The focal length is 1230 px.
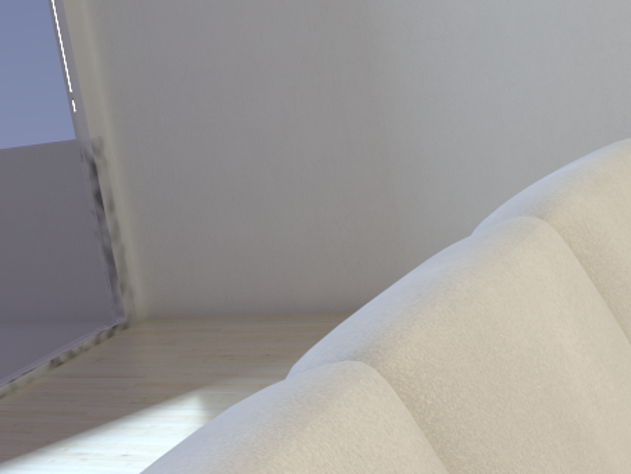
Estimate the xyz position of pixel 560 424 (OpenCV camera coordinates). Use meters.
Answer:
(0.25, 0.19, 1.30)

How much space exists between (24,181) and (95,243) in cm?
48

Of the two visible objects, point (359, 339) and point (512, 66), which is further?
point (512, 66)

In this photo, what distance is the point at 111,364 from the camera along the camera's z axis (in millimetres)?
4427

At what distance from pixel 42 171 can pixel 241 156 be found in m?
0.75

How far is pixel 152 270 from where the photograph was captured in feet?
16.3

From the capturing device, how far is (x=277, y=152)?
4612 millimetres

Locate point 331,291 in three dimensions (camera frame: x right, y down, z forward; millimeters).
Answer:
(57, 204, 4655)

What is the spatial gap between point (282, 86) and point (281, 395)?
357 cm

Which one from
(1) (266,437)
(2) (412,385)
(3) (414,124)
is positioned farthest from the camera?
(3) (414,124)

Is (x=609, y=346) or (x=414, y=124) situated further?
(x=414, y=124)

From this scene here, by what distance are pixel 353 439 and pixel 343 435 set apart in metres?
0.01

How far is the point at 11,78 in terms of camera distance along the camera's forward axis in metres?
4.44

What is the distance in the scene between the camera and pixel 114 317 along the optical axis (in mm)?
4915

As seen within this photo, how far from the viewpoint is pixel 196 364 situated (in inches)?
168

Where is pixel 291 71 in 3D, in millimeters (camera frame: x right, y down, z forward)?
(-92, -593, 4511)

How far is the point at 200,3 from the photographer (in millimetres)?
4596

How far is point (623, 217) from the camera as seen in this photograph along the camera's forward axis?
1782 millimetres

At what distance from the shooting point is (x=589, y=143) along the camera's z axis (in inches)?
163

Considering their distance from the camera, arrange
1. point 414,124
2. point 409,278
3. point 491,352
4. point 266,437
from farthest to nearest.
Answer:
point 414,124
point 409,278
point 491,352
point 266,437

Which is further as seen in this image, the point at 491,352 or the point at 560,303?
the point at 560,303

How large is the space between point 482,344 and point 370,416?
25 centimetres

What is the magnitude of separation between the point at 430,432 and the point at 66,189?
3.70m
